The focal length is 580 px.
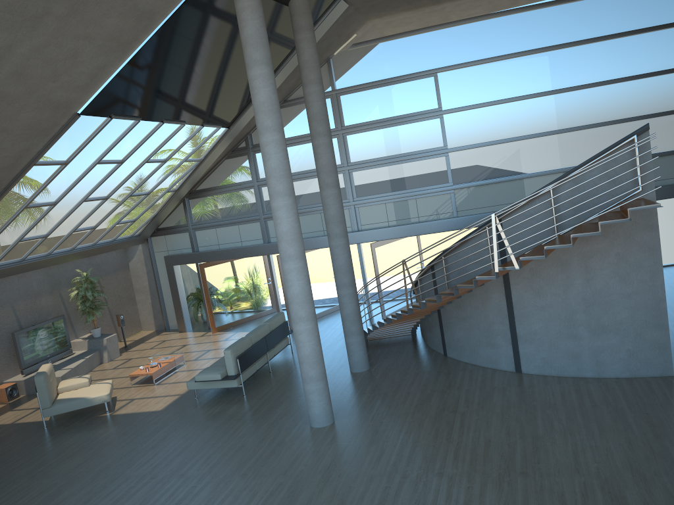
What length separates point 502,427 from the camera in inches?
305

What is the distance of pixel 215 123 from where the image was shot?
12994 millimetres

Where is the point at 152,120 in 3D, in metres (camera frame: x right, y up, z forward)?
(-3.42, 2.45, 10.83)

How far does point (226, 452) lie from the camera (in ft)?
27.5

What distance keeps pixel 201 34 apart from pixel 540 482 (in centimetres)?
794

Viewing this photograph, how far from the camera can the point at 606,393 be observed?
824 centimetres

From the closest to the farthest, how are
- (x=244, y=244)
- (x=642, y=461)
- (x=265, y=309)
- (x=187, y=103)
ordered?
1. (x=642, y=461)
2. (x=187, y=103)
3. (x=244, y=244)
4. (x=265, y=309)

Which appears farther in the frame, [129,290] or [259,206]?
[129,290]

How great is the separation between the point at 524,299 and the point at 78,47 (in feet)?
24.3

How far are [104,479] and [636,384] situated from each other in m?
7.65

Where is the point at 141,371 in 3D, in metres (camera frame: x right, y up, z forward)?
(-4.19, -2.56, 12.52)

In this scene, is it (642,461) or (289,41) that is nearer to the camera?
(642,461)

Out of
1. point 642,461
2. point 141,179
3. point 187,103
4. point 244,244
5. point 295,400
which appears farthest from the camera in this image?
point 244,244

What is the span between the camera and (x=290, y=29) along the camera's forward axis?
11.2 metres

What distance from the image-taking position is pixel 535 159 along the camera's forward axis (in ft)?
44.3

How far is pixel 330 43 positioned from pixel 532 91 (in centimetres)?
474

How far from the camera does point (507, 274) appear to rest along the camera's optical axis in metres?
9.33

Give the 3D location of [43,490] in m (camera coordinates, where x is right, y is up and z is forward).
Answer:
(-4.09, -3.32, 8.15)

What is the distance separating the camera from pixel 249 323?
1669 centimetres

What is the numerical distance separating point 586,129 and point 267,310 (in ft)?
32.6

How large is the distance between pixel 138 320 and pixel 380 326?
10.3 metres

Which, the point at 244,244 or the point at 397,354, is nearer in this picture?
the point at 397,354

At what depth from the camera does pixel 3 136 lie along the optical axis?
8.32m
